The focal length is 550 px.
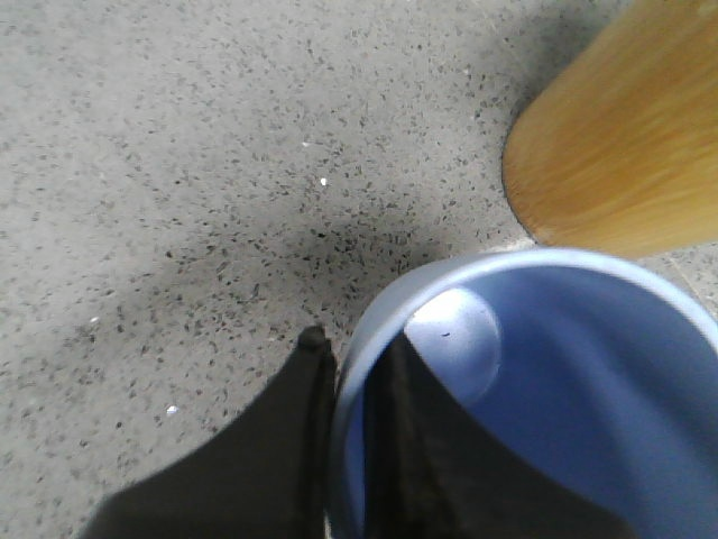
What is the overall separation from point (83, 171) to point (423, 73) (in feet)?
0.485

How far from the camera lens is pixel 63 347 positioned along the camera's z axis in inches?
8.29

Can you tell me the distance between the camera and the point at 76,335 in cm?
21.2

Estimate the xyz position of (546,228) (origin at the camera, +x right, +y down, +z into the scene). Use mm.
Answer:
(74, -6, 219)

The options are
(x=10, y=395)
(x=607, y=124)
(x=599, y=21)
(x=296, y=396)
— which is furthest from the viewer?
(x=599, y=21)

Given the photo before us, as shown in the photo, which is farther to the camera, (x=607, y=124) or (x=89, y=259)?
(x=89, y=259)

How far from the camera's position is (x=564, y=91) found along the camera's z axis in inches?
7.27

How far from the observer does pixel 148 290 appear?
0.217 m

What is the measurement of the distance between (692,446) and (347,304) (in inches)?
5.17

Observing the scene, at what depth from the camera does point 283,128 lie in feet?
0.766

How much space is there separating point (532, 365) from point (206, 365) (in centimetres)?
12.1

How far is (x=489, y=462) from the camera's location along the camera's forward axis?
7.3cm

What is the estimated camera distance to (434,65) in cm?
24.5

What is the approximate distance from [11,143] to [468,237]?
189 millimetres

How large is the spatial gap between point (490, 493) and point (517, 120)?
7.73 inches

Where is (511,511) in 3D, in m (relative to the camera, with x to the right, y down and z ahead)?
(0.017, 0.029, 0.061)

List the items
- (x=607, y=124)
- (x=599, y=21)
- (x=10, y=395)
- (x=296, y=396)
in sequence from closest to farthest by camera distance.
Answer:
(x=296, y=396)
(x=607, y=124)
(x=10, y=395)
(x=599, y=21)

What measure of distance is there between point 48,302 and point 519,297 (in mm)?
174

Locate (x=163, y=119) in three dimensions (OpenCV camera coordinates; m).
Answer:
(-0.081, -0.052, 0.229)

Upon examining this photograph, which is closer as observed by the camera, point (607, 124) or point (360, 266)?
point (607, 124)

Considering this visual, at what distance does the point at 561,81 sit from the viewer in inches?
7.56

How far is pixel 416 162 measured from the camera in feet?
0.776

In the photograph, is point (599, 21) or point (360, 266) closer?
point (360, 266)
